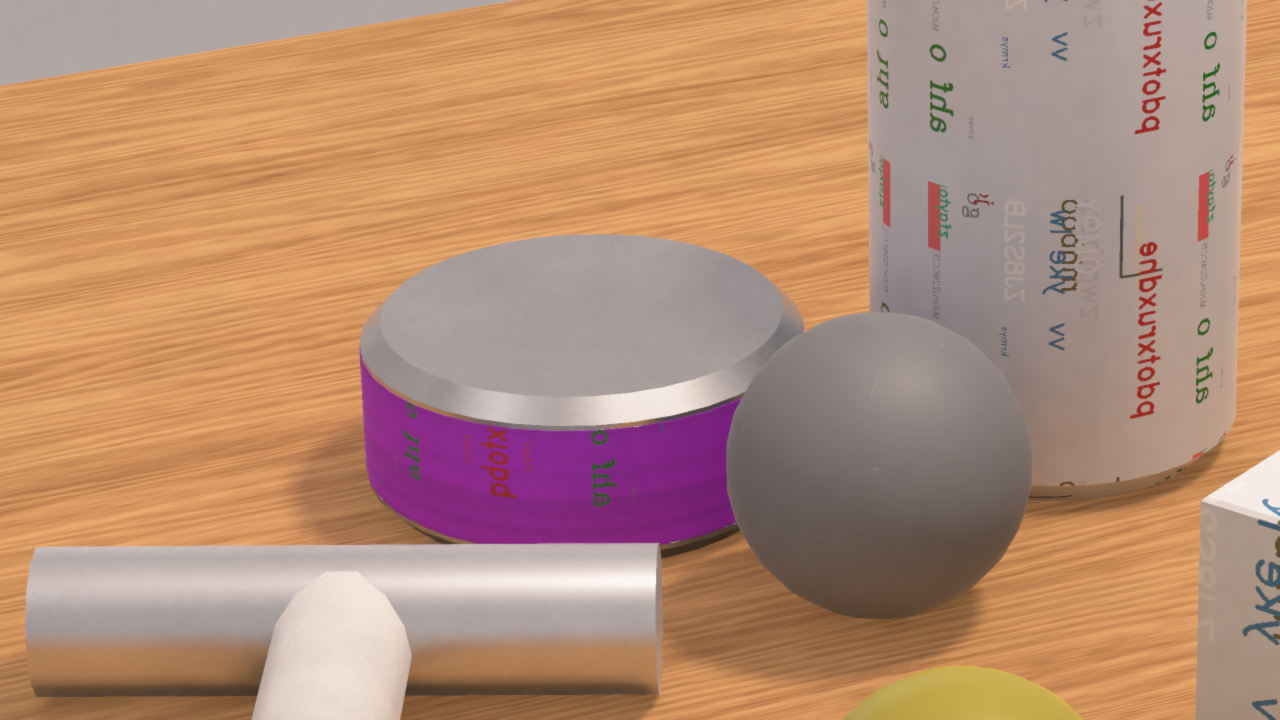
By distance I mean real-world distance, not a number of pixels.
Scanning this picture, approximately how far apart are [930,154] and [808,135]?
0.660 feet

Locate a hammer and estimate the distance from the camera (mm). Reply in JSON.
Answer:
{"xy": [344, 623], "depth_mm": 793}

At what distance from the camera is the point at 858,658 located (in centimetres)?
83.0

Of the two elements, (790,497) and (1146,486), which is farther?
(1146,486)

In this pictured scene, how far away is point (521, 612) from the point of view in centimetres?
80.5

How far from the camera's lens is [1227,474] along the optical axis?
0.894 meters

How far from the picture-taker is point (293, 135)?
1070 millimetres

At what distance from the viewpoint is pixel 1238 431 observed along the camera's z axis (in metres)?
0.911

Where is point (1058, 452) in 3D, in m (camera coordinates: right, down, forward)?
(0.079, 0.017, 0.875)

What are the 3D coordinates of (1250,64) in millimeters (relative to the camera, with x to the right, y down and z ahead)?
(144, -70, 1094)

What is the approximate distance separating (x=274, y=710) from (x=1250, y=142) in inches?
14.18

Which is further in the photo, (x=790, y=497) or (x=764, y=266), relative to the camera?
(x=764, y=266)

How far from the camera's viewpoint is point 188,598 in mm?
809

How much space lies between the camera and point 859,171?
40.95 inches

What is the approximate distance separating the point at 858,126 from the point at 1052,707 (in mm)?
369

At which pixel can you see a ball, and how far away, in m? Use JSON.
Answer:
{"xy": [879, 465], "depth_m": 0.810}

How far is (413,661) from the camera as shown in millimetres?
808

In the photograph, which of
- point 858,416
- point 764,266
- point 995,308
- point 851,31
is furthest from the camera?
point 851,31

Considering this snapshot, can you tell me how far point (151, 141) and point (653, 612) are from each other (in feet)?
0.997
